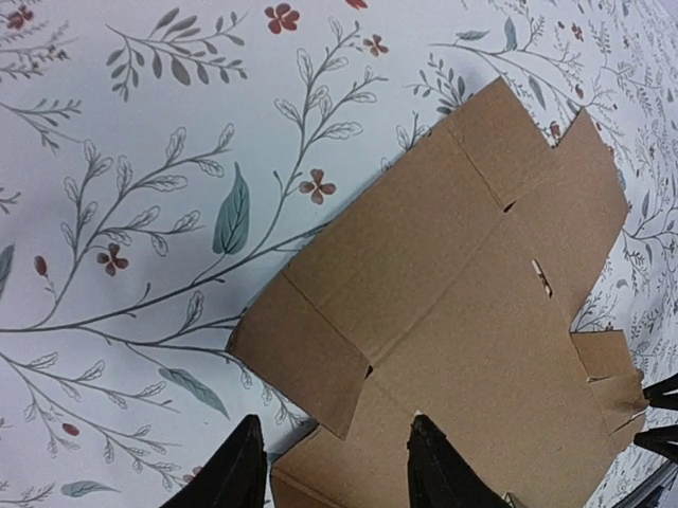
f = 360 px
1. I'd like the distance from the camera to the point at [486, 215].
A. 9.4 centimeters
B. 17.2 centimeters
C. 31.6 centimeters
B
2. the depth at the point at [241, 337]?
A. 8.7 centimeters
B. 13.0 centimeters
B
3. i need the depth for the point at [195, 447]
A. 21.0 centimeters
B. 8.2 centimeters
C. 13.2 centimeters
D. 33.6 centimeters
C
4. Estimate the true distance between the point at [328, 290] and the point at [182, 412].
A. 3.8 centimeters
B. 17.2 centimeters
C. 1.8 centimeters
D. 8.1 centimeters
D
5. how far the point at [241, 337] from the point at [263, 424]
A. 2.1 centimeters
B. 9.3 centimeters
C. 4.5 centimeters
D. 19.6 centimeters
C
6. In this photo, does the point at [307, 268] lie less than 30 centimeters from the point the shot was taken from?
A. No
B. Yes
B
